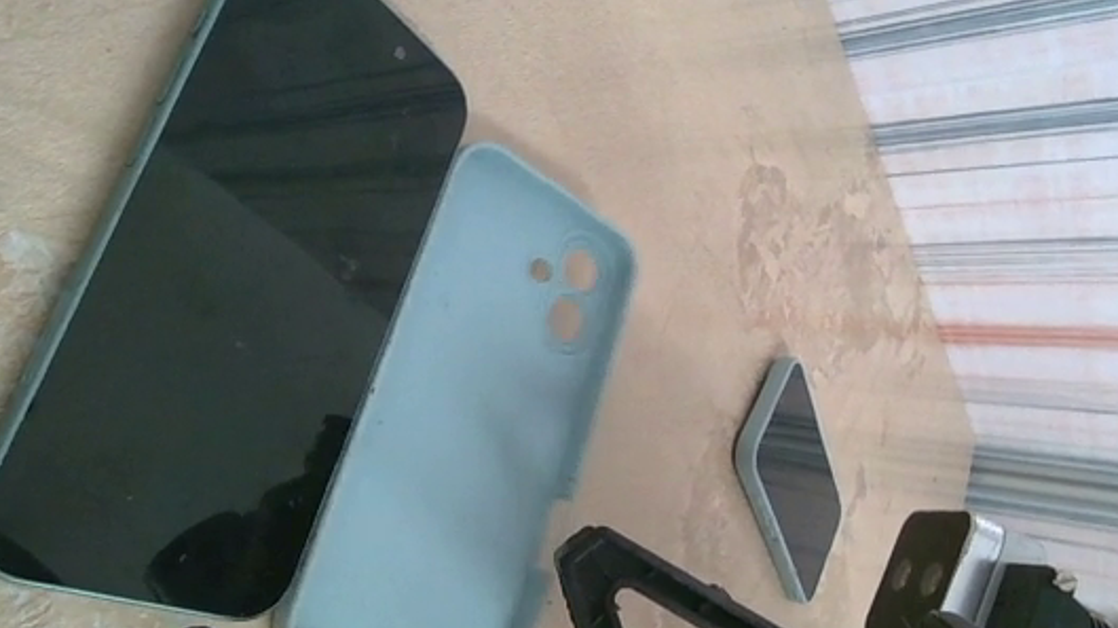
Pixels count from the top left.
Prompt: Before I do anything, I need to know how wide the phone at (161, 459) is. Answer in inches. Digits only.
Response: 2.8

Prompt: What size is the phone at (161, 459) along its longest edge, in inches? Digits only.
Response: 5.7

